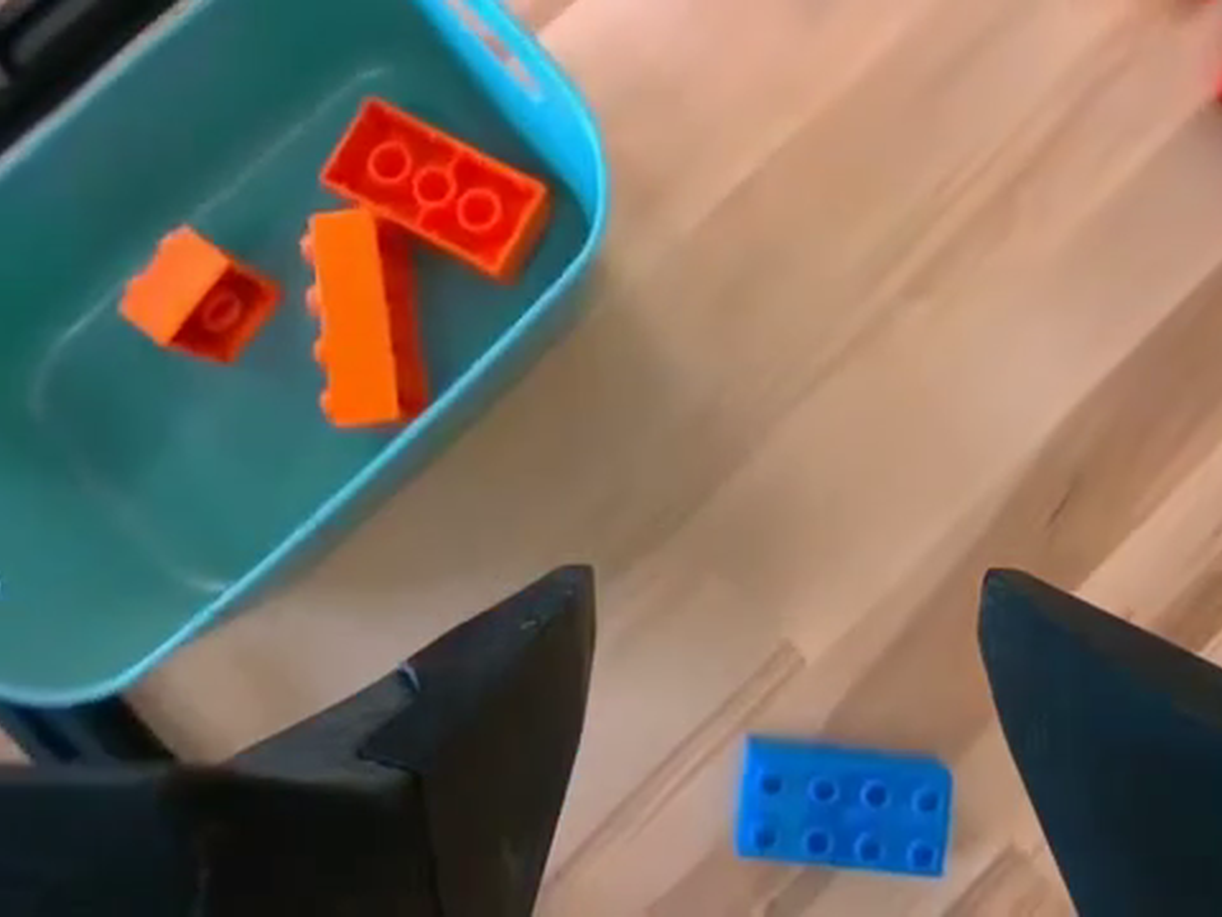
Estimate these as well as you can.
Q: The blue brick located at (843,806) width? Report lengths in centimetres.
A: 4 cm, roughly.
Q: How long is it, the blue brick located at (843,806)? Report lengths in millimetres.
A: Roughly 68 mm at its longest.
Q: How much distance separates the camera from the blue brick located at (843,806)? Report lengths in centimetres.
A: Its depth is about 26 cm.
